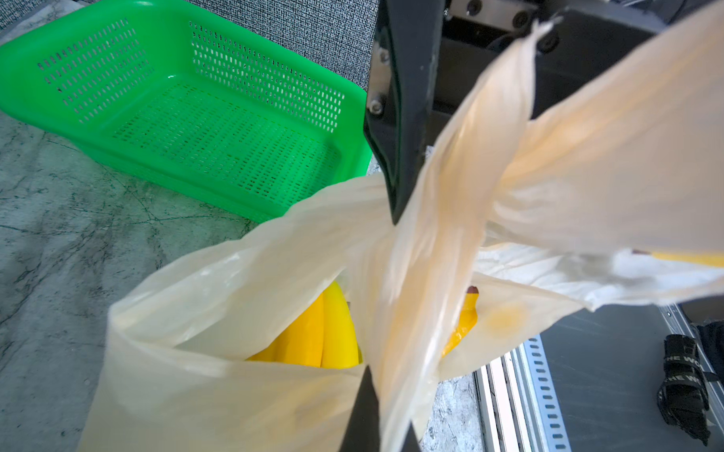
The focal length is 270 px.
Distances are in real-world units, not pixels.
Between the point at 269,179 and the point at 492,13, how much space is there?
366 mm

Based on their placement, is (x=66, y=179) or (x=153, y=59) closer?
(x=66, y=179)

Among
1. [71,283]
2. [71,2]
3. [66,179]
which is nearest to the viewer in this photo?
[71,283]

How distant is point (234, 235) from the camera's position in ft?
1.148

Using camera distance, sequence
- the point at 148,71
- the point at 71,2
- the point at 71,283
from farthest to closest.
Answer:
the point at 71,2 > the point at 148,71 > the point at 71,283

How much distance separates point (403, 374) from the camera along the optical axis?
0.077m

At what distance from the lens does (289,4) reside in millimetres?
513

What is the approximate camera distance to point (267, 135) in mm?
445

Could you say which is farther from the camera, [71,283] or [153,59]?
[153,59]

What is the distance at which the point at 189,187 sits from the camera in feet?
1.039

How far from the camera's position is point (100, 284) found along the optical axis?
286mm

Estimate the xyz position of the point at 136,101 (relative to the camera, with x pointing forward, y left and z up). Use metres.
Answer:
(0.395, 0.319, 0.165)

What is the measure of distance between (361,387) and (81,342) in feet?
1.057

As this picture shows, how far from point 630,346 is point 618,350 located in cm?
4.3

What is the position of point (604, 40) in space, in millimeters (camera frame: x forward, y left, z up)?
(70, -67, 48)

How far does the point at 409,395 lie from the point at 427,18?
0.325ft

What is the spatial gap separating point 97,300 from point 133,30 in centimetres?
32.9

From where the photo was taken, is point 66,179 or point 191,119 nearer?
point 66,179

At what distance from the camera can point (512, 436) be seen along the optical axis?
337 mm

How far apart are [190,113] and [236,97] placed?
0.252 feet

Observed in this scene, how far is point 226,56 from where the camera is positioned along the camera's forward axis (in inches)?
16.51

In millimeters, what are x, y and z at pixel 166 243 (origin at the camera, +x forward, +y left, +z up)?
(323, 228, -20)

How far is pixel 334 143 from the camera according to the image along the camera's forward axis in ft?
1.556
